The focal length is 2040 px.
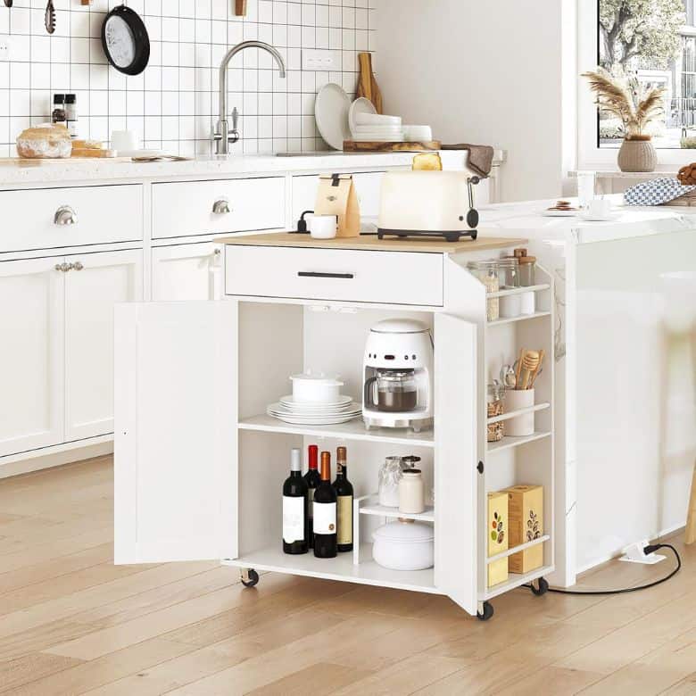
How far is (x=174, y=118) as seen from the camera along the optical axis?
8269 millimetres

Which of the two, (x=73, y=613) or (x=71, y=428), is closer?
(x=73, y=613)

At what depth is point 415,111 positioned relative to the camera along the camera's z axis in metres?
9.66

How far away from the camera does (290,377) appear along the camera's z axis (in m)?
4.89

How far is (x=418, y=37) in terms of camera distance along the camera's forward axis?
9.58 m

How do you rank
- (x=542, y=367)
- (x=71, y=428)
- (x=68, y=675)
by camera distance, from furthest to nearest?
(x=71, y=428), (x=542, y=367), (x=68, y=675)

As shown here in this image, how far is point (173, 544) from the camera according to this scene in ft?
15.4

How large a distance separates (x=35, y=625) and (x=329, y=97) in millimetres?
5343

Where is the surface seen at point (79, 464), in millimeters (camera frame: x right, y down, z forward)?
(-885, 384, 6720)

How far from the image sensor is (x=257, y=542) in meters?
4.82

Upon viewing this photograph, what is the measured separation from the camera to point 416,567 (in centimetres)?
453

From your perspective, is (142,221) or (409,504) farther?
(142,221)

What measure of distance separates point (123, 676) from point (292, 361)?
4.15 ft

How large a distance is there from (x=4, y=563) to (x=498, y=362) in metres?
1.37

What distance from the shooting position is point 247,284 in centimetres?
462

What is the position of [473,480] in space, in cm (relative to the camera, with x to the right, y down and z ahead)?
(26, 27, 420)

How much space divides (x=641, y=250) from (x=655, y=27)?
164 inches

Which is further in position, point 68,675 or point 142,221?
point 142,221

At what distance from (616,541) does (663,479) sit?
0.39 m

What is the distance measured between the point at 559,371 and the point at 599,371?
23 centimetres

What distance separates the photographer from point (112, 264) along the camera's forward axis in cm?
663

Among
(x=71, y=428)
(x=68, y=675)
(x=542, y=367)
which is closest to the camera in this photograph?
(x=68, y=675)

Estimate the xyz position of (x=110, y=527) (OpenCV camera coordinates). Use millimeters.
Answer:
(-649, 491, 5558)
